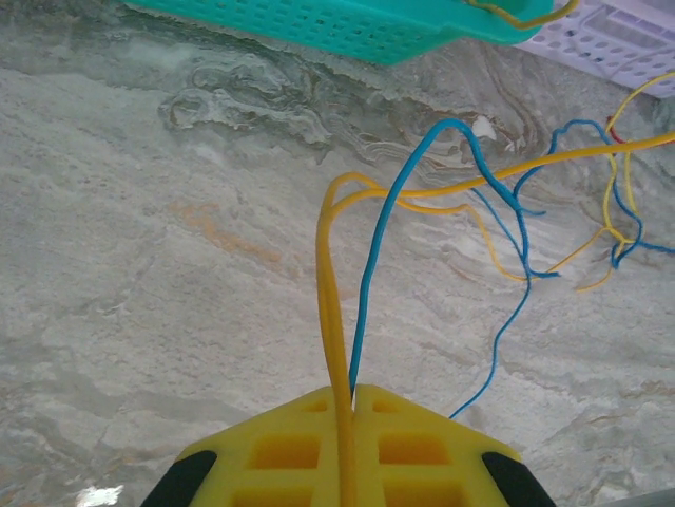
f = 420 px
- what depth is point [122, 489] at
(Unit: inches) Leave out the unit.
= 8.8
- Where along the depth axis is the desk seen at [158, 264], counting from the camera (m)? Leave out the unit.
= 0.236
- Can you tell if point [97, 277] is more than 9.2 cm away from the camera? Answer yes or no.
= Yes
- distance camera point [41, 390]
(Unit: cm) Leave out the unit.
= 21.4
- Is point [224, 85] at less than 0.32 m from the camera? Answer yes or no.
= Yes
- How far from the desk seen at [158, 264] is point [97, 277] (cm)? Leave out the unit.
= 3.2
